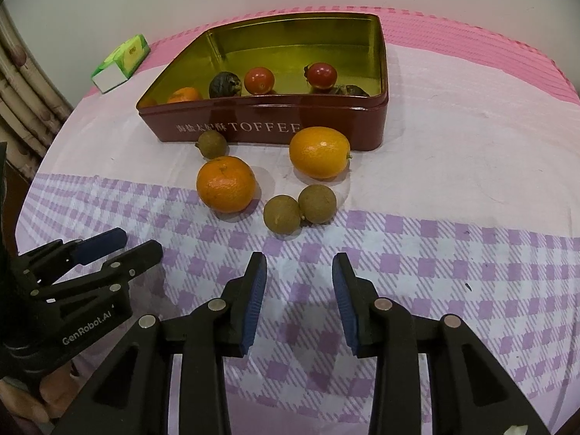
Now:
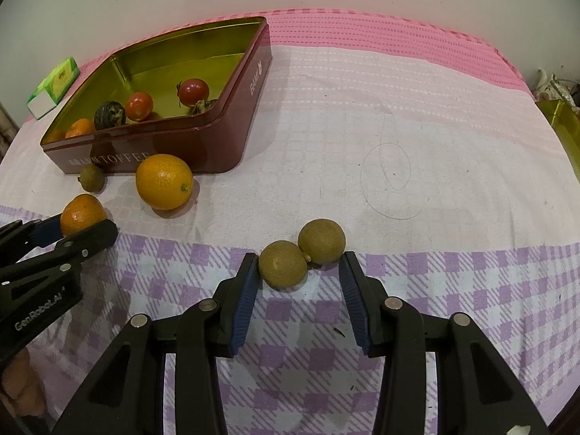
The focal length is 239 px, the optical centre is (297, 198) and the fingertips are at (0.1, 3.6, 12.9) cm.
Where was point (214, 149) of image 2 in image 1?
[363, 129]
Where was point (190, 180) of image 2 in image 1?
[348, 153]
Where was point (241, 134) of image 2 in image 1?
[383, 119]
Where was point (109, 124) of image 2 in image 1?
[230, 94]
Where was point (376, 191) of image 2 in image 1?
[484, 178]
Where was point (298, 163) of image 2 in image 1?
[428, 149]
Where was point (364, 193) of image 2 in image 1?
[476, 179]
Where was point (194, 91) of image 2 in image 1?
[324, 74]
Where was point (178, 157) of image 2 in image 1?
[337, 131]
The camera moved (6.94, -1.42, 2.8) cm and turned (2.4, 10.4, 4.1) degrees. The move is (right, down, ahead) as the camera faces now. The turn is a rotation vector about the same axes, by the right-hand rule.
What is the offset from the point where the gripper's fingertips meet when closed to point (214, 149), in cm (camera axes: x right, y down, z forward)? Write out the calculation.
Same point in image 1: (363, 129)
Lens distortion: too large to triangulate
Depth by eye ~ 13.8 cm
Right of the camera ~ -5.1 cm
Down from the camera ~ -3.0 cm
Offset = (right, down, depth) - fingertips = (-5.1, -3.0, 13.8) - (0.1, 3.6, 12.9) = (-5.2, -6.6, 0.9) cm
Between the fingers? no
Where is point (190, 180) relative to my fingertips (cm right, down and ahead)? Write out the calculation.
Same point in image 1: (348, 153)
Lens distortion: too large to triangulate
Depth by eye ~ 13.5 cm
Right of the camera ~ -6.6 cm
Down from the camera ~ -1.1 cm
Offset = (right, down, depth) - fingertips = (-6.6, -1.1, 13.5) - (0.1, 3.6, 12.9) = (-6.7, -4.7, 0.6) cm
Between the fingers? no
